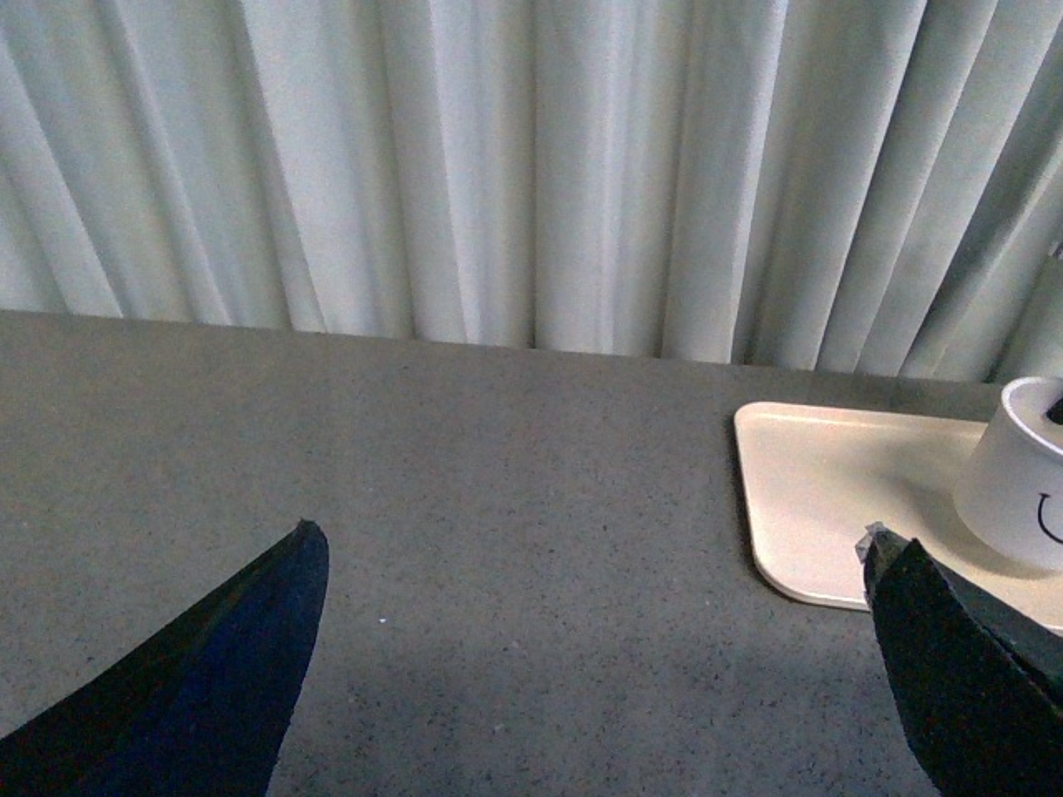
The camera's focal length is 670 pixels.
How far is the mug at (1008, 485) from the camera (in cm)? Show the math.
True size ≈ 10.7 cm
Opposite edges: (1008, 386), (1008, 555)
Size in pixels = 555 - 386 = 169 px
Distance = focal length * true size / size in pixels = 670 * 10.7 / 169 = 42.4 cm
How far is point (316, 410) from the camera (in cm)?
60.2
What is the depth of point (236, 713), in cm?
7.6
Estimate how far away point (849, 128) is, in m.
0.53
